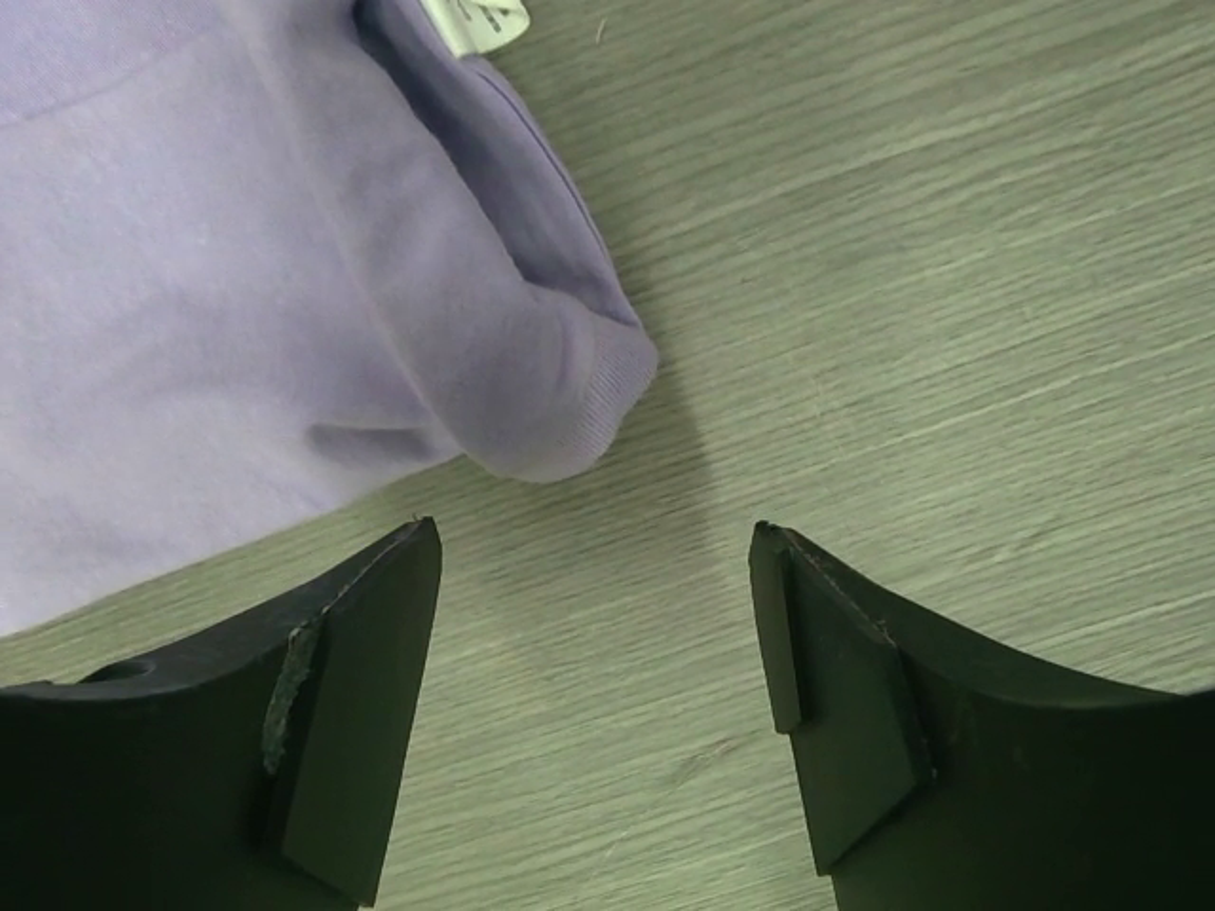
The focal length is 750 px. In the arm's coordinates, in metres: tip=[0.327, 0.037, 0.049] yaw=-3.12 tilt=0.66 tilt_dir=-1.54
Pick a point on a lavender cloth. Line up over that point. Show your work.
Lavender cloth: pixel (297, 283)
Going straight down, the gripper lands at: (600, 497)
Gap right in the image: about -0.067 m
Gap up in the image: about 0.051 m
Image right, in the arm's axes = (cos(yaw), sin(yaw)) = (cos(-3.12), sin(-3.12)) = (-1.000, -0.022)
Image up, in the arm's axes = (-sin(yaw), cos(yaw)) = (0.022, -1.000)
Move = gap right * image right + gap up * image up = -0.067 * (-1.000, -0.022) + 0.051 * (0.022, -1.000) = (0.068, -0.050) m
Target = tip + move = (0.327, 0.037) + (0.068, -0.050) = (0.395, -0.013) m
Distance to move = sqrt(0.068^2 + (-0.050)^2) = 0.084 m
Lined up before the move (within 0.02 m)? 0.084 >= 0.02, so no
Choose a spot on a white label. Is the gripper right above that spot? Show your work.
White label: pixel (469, 33)
Going straight down, the gripper lands at: (600, 497)
Gap right in the image: about -0.024 m
Gap up in the image: about 0.099 m
Image right, in the arm's axes = (cos(yaw), sin(yaw)) = (cos(-3.12), sin(-3.12)) = (-1.000, -0.022)
Image up, in the arm's axes = (-sin(yaw), cos(yaw)) = (0.022, -1.000)
Move = gap right * image right + gap up * image up = -0.024 * (-1.000, -0.022) + 0.099 * (0.022, -1.000) = (0.026, -0.098) m
Target = tip + move = (0.327, 0.037) + (0.026, -0.098) = (0.353, -0.061) m
Distance to move = sqrt(0.026^2 + (-0.098)^2) = 0.101 m
Lined up (within 0.02 m)? 0.101 >= 0.02, so no
